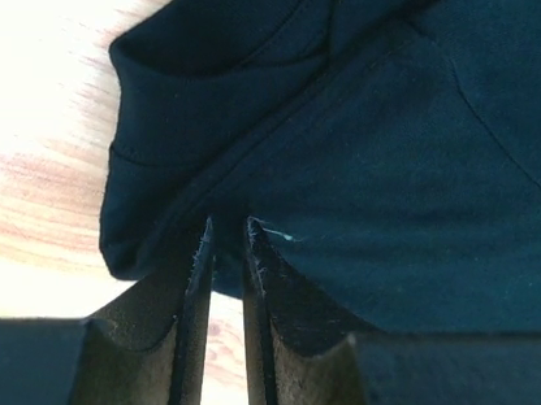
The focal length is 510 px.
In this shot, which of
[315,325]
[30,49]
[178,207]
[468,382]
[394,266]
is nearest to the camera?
[468,382]

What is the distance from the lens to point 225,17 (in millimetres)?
125

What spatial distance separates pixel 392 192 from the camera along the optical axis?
0.504 feet

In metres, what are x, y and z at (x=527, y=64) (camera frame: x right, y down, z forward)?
(0.073, -0.039, 0.147)

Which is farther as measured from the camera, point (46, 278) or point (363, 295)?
point (363, 295)

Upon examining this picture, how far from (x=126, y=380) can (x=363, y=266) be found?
0.125 meters

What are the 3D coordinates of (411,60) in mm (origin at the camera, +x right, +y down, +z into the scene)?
(38, -39, 138)

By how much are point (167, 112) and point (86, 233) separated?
0.045m

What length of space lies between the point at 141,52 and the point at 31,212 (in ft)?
0.183

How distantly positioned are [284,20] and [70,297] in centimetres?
10.4

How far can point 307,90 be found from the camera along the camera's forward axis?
0.448 feet

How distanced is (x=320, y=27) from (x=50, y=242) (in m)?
0.097

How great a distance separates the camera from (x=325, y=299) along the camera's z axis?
0.306 ft

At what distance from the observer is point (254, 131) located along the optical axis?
0.138m

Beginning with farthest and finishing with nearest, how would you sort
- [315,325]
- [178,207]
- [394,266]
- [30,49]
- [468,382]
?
[394,266] → [178,207] → [30,49] → [315,325] → [468,382]

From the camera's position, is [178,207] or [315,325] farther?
[178,207]

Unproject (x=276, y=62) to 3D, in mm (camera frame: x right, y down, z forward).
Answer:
(1, -37, 133)

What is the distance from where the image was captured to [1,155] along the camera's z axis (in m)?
0.129

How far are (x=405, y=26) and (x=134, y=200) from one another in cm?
8.7

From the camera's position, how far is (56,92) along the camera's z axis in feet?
0.409

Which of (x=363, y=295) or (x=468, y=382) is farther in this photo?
(x=363, y=295)

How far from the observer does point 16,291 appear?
0.492 ft

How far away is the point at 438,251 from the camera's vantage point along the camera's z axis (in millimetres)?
165
